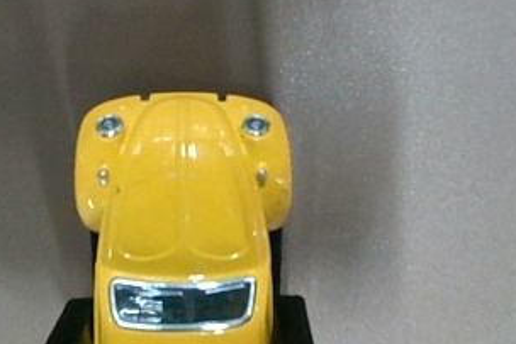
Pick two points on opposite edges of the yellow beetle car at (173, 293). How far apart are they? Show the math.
Real size ≈ 3.4 cm
Edge pixels: (94, 293), (272, 293)
Apparent size = 272 − 94 = 178 px
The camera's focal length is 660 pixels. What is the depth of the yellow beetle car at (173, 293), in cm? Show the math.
Distance from the camera = focal length × real size / apparent size = 660 × 3.4 / 178 = 12.6 cm
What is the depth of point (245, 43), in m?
0.149
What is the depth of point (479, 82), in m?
0.151
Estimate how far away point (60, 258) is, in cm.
16.1
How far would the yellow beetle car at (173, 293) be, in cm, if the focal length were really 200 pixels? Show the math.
Distance from the camera = focal length × real size / apparent size = 200 × 3.4 / 178 = 3.8 cm
